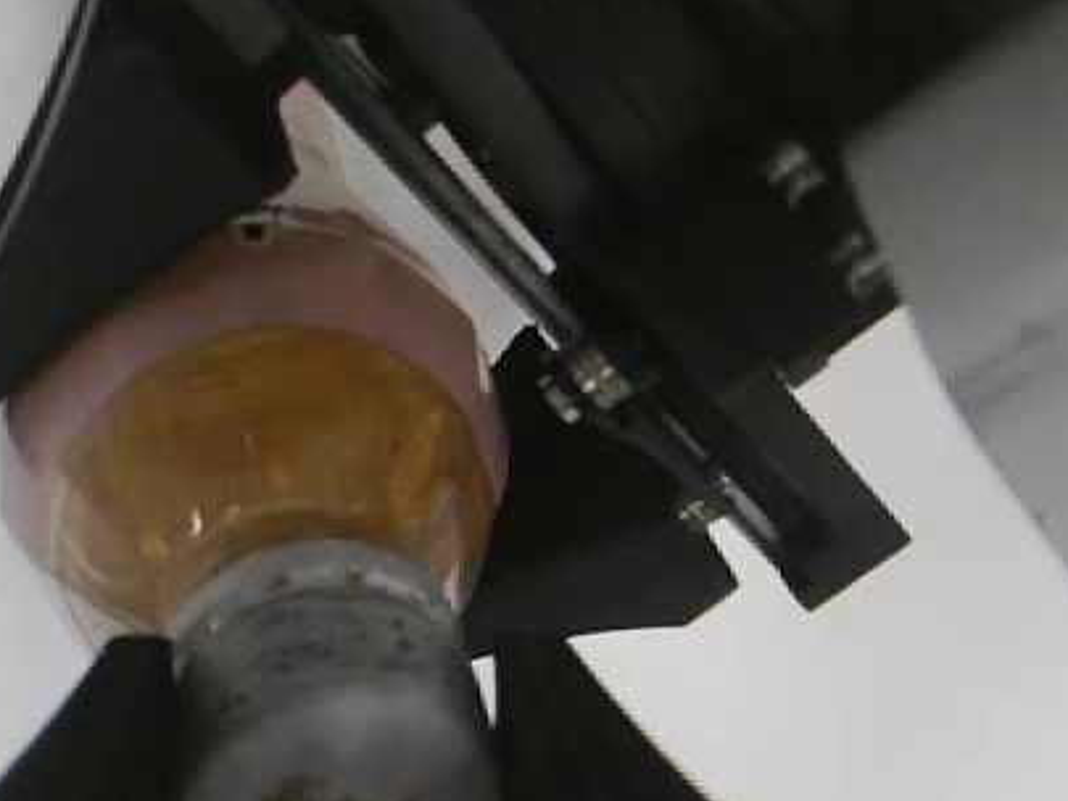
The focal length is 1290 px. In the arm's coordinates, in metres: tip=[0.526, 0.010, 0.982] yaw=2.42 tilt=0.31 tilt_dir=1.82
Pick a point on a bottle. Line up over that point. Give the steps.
Bottle: at (254, 472)
Spot straight below the gripper: (339, 742)
Offset right in the picture ≈ -0.004 m
Offset up in the picture ≈ 0.019 m
Picture right, in the arm's axes = (cos(yaw), sin(yaw)) = (cos(2.42), sin(2.42)) = (-0.751, 0.661)
Picture up, in the arm's axes = (-sin(yaw), cos(yaw)) = (-0.661, -0.751)
Move = offset right × picture right + offset up × picture up = -0.004 × (-0.751, 0.661) + 0.019 × (-0.661, -0.751) = (-0.010, -0.017) m
Target = tip + move = (0.526, 0.010) + (-0.010, -0.017) = (0.516, -0.007) m
Length of the move = √((-0.010)² + (-0.017)²) = 0.01972 m
Already lined up (within 0.02 m)? 0.01972 < 0.02, so yes
